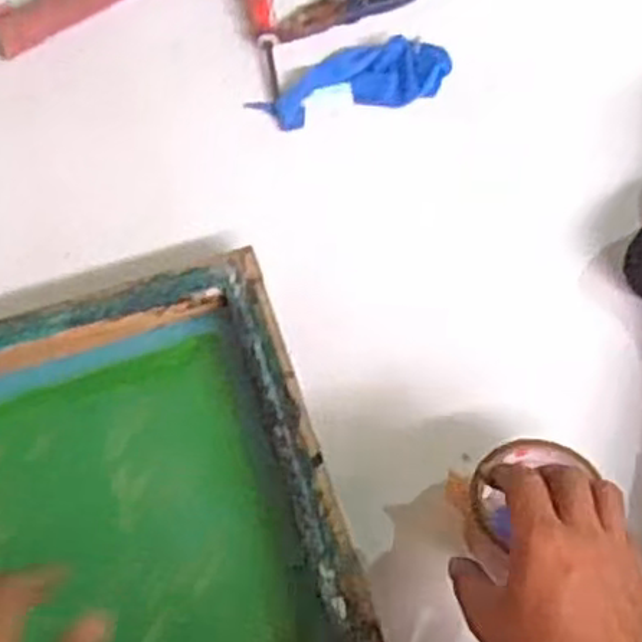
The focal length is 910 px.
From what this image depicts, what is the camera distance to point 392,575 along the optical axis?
2.064ft

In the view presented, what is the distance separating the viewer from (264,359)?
0.663 metres

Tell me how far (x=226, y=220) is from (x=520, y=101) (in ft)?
0.931

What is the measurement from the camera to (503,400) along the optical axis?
0.705 m

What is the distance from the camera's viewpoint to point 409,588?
2.052ft

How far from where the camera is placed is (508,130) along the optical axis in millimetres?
806

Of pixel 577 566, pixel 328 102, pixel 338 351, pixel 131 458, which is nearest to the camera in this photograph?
pixel 577 566

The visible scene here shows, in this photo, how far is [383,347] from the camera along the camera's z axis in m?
0.743

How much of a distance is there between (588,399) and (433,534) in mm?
160

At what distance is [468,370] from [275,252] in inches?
7.54

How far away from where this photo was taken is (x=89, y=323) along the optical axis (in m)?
0.686

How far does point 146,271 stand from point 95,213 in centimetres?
10.1

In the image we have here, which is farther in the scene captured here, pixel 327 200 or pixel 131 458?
pixel 327 200

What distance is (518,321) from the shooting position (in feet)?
2.426

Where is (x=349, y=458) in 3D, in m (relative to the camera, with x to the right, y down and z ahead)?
(0.021, 0.100, 0.662)

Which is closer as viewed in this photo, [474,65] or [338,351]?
[338,351]

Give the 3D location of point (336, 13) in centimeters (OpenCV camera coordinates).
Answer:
(1.4, -28.5, 85.6)

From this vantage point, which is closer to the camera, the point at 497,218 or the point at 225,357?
the point at 225,357

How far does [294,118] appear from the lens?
81.3cm

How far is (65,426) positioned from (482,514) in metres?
0.305

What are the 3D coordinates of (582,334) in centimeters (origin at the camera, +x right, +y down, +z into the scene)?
(20.6, 1.1, 71.8)

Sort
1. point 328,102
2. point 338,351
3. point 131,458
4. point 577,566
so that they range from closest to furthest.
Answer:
1. point 577,566
2. point 131,458
3. point 338,351
4. point 328,102

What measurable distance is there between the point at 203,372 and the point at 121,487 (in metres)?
0.102
